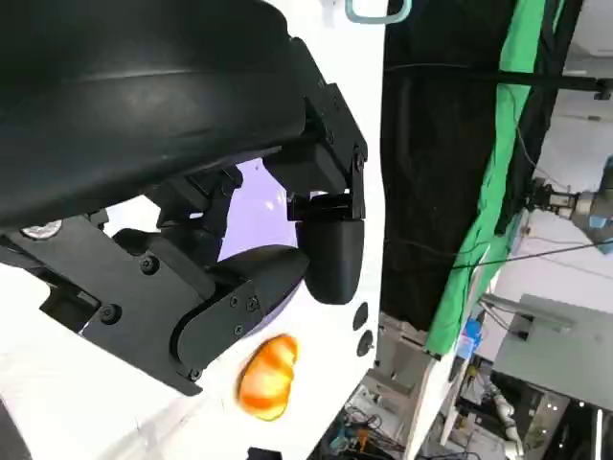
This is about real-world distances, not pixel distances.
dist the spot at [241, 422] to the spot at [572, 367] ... 111.1cm
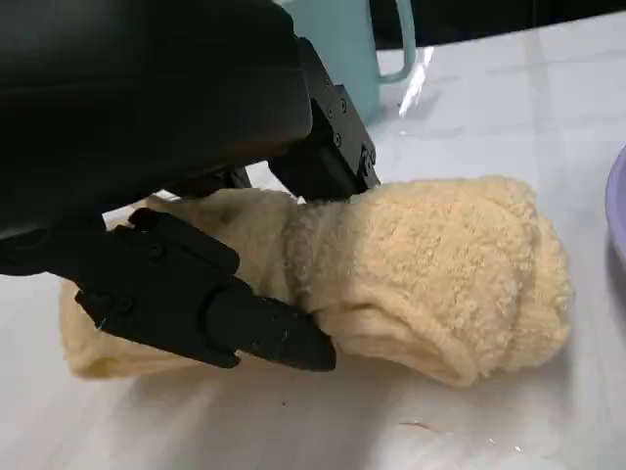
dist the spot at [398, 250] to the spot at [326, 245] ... 2.2cm
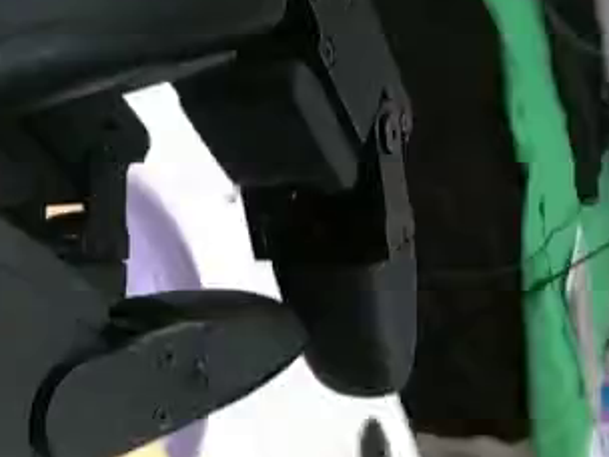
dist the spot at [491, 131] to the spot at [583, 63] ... 34.1cm
